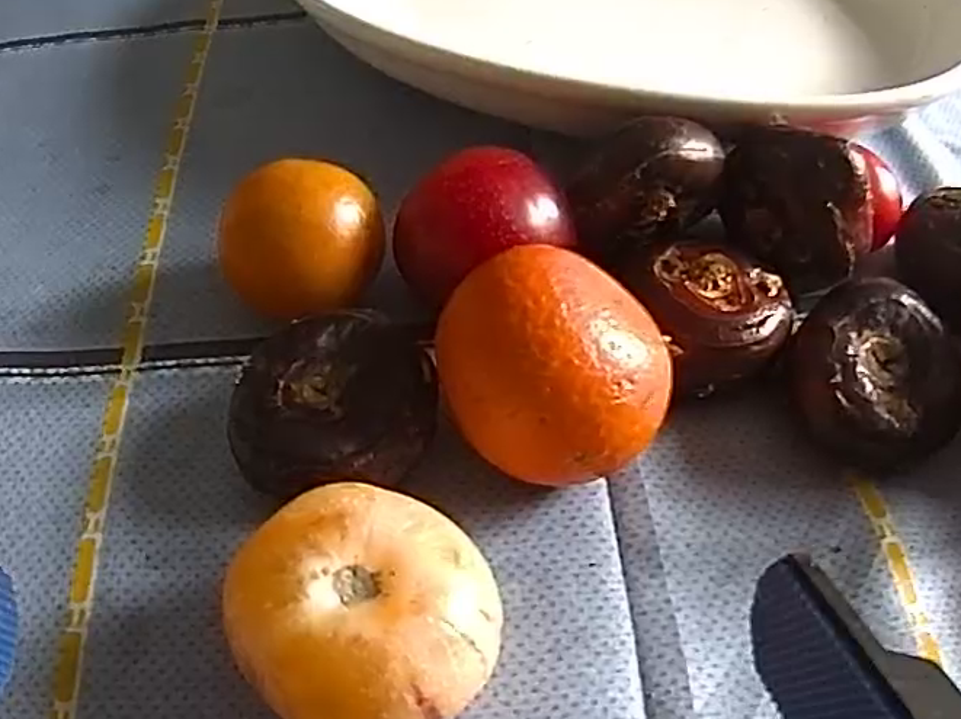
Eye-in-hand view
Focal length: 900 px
After a horizontal flip of the picture, which one should I tell a viewer is the leftmost, the dark red fruit at (727, 313) or the orange at (557, 372)?
the dark red fruit
Would moving the orange at (557, 372) a bit to the right, as the camera sees it, bring it sideways closer to the dark red fruit at (727, 313)?
yes
